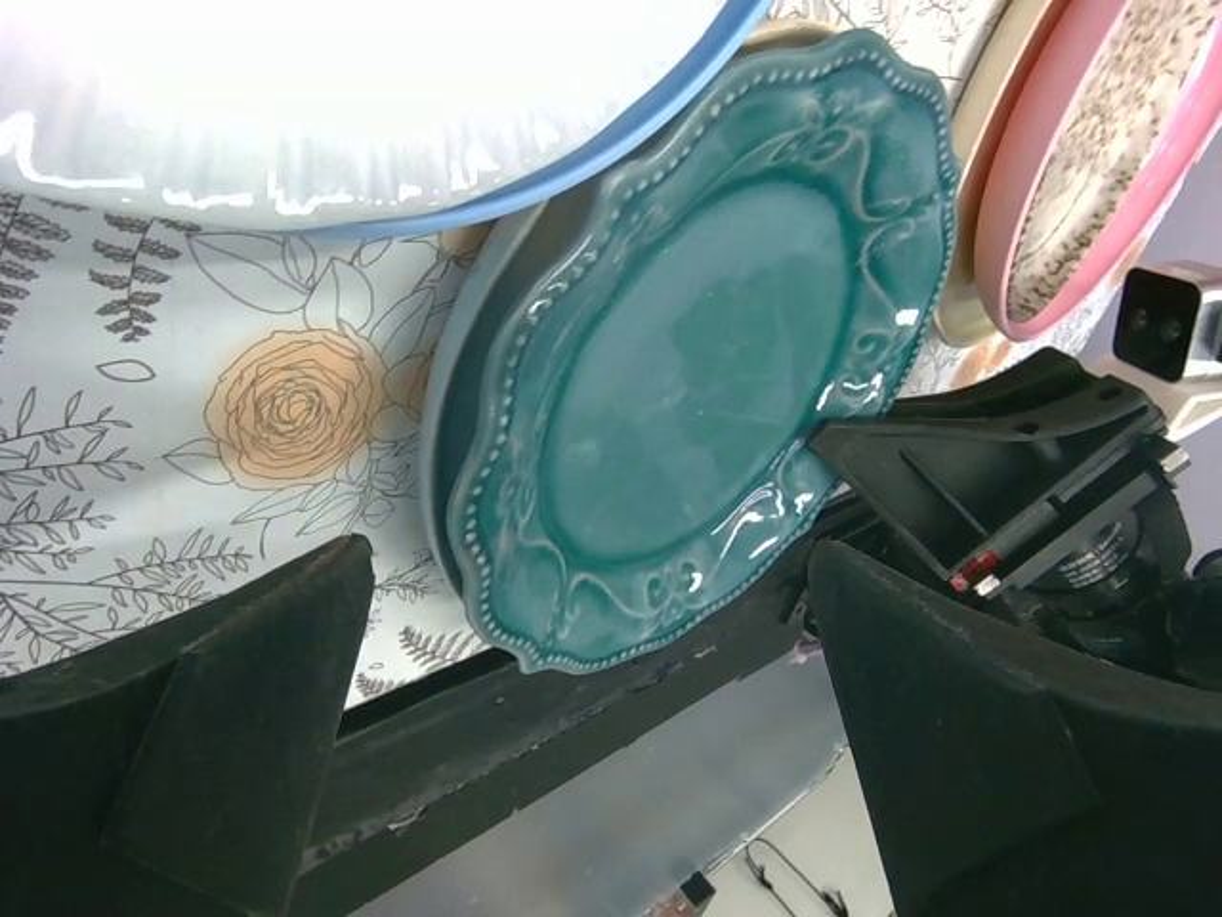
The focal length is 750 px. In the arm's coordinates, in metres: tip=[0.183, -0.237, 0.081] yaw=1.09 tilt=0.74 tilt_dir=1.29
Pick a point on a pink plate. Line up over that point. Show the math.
Pink plate: pixel (1045, 109)
Spot straight below the gripper: (478, 460)
Error right in the image ≈ 0.232 m
Error up in the image ≈ 0.032 m
Image right, in the arm's axes = (cos(yaw), sin(yaw)) = (cos(1.09), sin(1.09)) = (0.462, 0.887)
Image up, in the arm's axes = (-sin(yaw), cos(yaw)) = (-0.887, 0.462)
Move = error right * image right + error up * image up = 0.232 * (0.462, 0.887) + 0.032 * (-0.887, 0.462) = (0.079, 0.221) m
Target = tip + move = (0.183, -0.237) + (0.079, 0.221) = (0.262, -0.016) m
Distance to move = sqrt(0.079^2 + 0.221^2) = 0.235 m
Lined up to begin with (within 0.02 m)? 0.235 >= 0.02, so no
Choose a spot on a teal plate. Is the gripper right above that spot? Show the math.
Teal plate: pixel (739, 297)
Spot straight below the gripper: (478, 460)
Error right in the image ≈ 0.102 m
Error up in the image ≈ 0.000 m
Image right, in the arm's axes = (cos(yaw), sin(yaw)) = (cos(1.09), sin(1.09)) = (0.462, 0.887)
Image up, in the arm's axes = (-sin(yaw), cos(yaw)) = (-0.887, 0.462)
Move = error right * image right + error up * image up = 0.102 * (0.462, 0.887) + 0.000 * (-0.887, 0.462) = (0.047, 0.090) m
Target = tip + move = (0.183, -0.237) + (0.047, 0.090) = (0.230, -0.147) m
Distance to move = sqrt(0.047^2 + 0.090^2) = 0.102 m
Lined up (within 0.02 m)? 0.102 >= 0.02, so no
